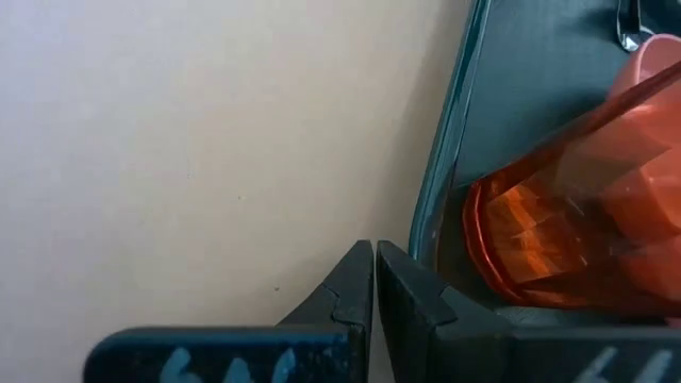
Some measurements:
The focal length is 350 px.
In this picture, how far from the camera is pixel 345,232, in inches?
Maybe 4.9 in.
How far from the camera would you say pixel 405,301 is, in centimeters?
7.2 cm.
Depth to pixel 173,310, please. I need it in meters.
Pixel 173,310 sits about 0.099 m away.
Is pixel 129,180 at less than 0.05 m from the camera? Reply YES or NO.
NO
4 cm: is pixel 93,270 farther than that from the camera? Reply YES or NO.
YES
